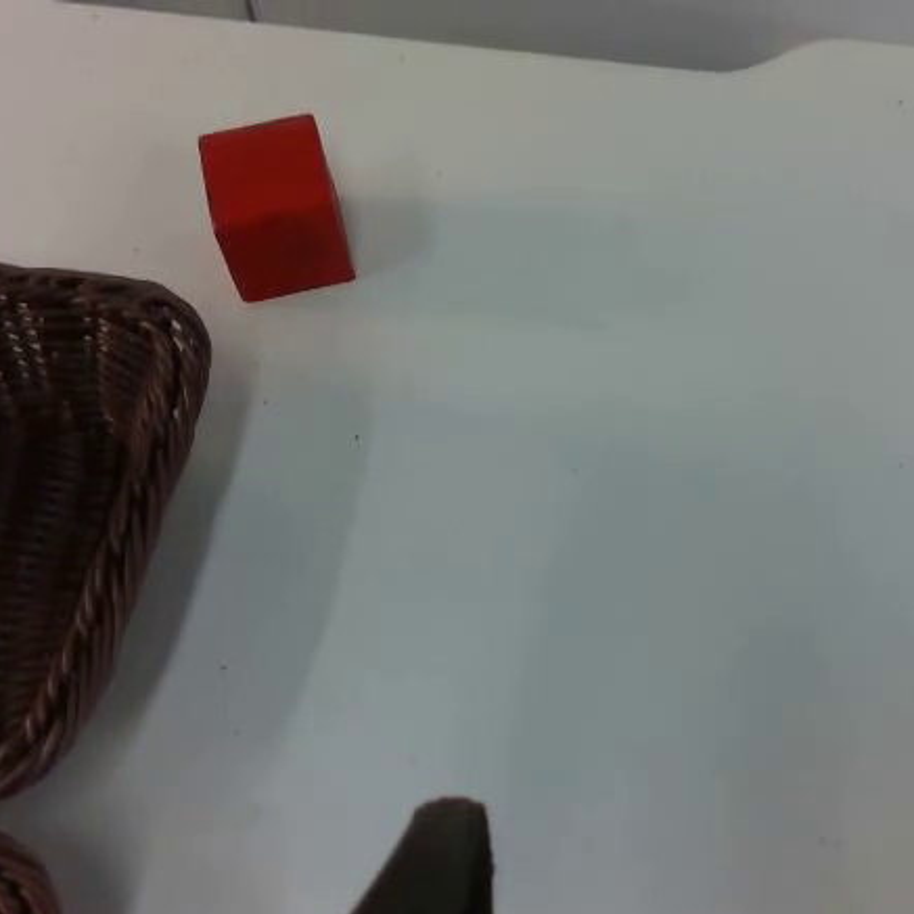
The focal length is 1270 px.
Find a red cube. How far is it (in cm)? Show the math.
Location: (275, 206)
Edges: (256, 123), (292, 290)
Size in pixels = √((292 − 256)² + (290 − 123)²) = 171 px
Real size ≈ 6.8 cm
Distance = focal length × real size / size in pixels = 1270 × 6.8 / 171 = 50.5 cm
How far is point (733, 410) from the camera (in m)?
0.51
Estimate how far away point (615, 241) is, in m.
0.55
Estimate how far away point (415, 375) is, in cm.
52.4
